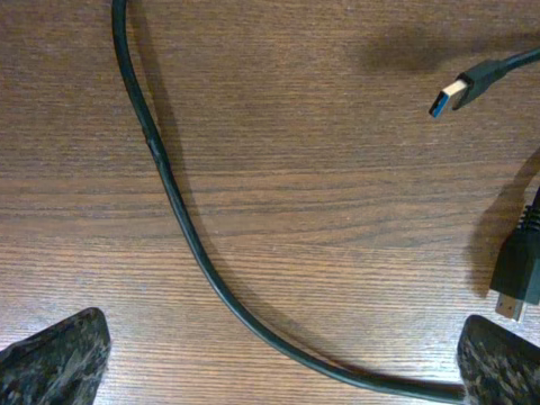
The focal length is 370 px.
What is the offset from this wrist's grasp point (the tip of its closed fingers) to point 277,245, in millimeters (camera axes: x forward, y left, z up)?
(79, 1, 13)

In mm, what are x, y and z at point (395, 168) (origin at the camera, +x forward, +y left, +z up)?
(169, -59, 16)

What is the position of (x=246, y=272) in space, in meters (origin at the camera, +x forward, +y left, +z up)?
(0.176, 0.011, -0.034)

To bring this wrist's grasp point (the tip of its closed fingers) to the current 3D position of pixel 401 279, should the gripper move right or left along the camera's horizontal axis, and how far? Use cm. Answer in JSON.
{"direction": "right", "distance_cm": 5.9}

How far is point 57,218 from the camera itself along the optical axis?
0.18 meters

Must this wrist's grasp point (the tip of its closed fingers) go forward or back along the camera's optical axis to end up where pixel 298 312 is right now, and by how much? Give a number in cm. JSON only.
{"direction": "forward", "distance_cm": 8.1}

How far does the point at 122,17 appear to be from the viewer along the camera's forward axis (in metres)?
0.17

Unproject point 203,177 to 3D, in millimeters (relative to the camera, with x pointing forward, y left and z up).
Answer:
(174, 31, 12)

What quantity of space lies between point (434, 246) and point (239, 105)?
0.11m

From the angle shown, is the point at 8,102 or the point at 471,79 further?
the point at 8,102

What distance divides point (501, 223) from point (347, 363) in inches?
3.98

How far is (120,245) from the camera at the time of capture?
179 millimetres

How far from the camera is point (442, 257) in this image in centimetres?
17.1

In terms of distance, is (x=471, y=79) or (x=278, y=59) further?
(x=278, y=59)

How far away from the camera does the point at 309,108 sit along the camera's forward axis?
169mm

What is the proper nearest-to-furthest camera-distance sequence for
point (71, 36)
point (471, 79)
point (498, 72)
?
point (471, 79), point (498, 72), point (71, 36)

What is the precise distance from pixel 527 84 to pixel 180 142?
0.16 meters

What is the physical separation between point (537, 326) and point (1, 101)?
27.9 centimetres

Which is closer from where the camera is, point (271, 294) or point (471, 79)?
point (471, 79)

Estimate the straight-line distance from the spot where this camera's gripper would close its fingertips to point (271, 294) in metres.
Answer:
0.08

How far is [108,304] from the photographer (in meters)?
0.18

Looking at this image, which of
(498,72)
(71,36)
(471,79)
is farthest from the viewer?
(71,36)

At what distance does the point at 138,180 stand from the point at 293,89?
3.30 inches

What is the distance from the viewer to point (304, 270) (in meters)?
0.17

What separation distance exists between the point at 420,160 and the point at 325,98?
53mm

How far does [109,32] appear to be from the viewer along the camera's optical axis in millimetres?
172

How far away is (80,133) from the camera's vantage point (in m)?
0.18
